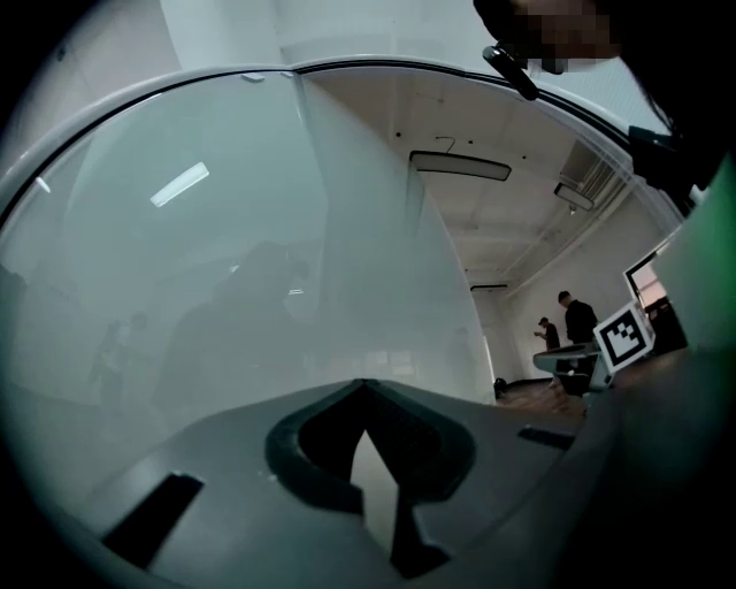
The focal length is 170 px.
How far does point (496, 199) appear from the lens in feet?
8.434

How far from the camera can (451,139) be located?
1827mm

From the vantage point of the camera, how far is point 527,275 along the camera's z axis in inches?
173.13

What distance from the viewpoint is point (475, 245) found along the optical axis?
12.160 feet

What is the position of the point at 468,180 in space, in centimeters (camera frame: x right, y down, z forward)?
(158.9, -184.5, 228.5)

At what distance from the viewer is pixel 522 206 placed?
103.55 inches

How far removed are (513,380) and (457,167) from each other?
22.319 feet

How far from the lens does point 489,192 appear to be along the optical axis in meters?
2.460

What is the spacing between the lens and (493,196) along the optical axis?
251.2cm

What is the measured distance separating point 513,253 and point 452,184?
309.4 cm

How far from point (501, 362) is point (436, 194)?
5.828 metres

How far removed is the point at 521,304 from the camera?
475.2cm

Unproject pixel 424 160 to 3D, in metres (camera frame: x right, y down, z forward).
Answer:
(0.534, -1.306, 1.407)

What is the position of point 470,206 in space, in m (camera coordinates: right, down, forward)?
(1.862, -1.622, 2.749)

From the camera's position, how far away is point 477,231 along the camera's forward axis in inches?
130.24

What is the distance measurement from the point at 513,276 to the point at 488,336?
7.225 ft
